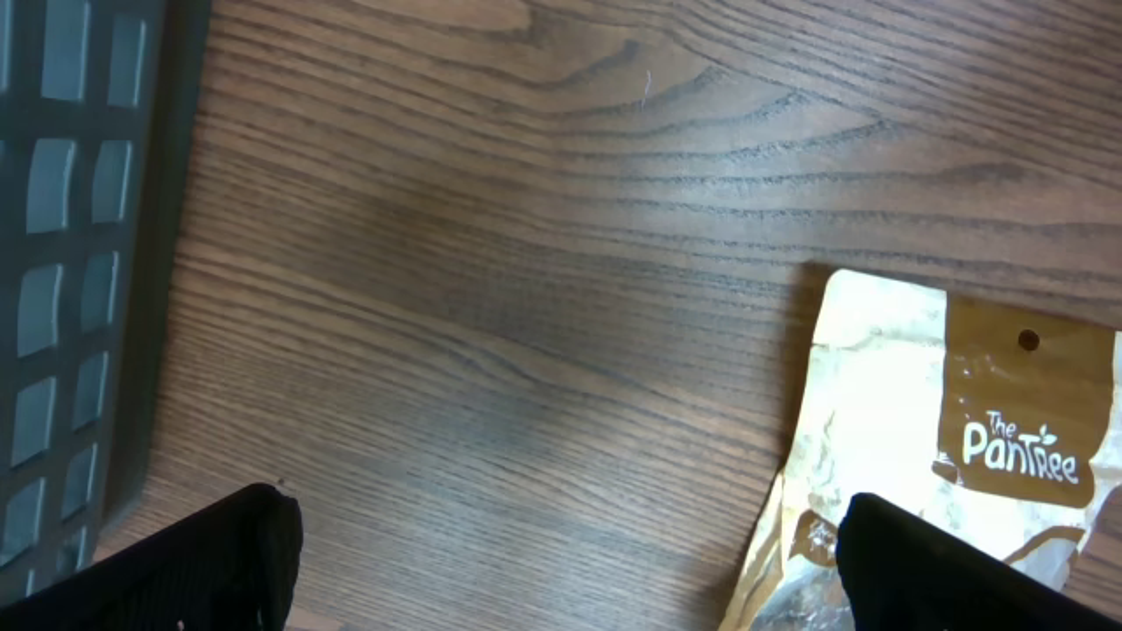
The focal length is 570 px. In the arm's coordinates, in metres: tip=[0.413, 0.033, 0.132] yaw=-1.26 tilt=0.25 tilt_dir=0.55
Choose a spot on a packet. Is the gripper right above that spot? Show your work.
Packet: pixel (959, 414)
Going straight down, the gripper lands at: (582, 327)
Error right in the image ≈ 0.134 m
Error up in the image ≈ -0.020 m
Image right, in the arm's axes = (cos(yaw), sin(yaw)) = (cos(-1.26), sin(-1.26)) = (0.306, -0.952)
Image up, in the arm's axes = (-sin(yaw), cos(yaw)) = (0.952, 0.306)
Move = error right × image right + error up × image up = 0.134 × (0.306, -0.952) + (-0.020) × (0.952, 0.306) = (0.022, -0.134) m
Target = tip + move = (0.413, 0.033) + (0.022, -0.134) = (0.435, -0.101) m
Distance to move = √(0.022² + (-0.134)²) = 0.136 m
Lined up (within 0.02 m)? 0.136 ≥ 0.02, so no
